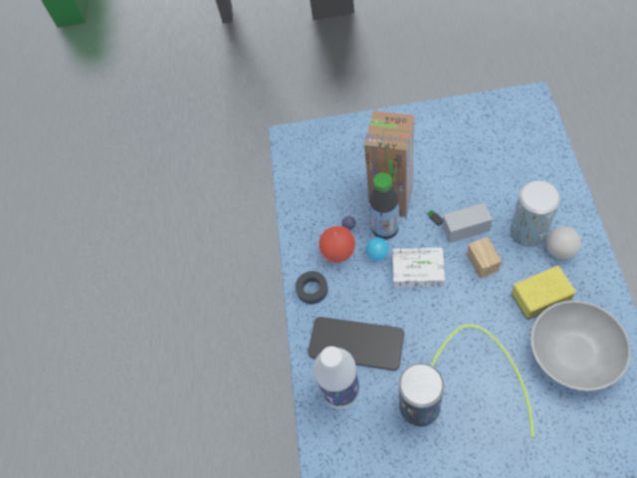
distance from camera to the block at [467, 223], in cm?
roughly 115.7 cm
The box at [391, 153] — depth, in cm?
roughly 106.5 cm
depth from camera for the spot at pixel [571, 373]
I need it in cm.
roughly 104.0 cm
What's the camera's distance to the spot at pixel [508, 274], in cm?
roughly 114.5 cm
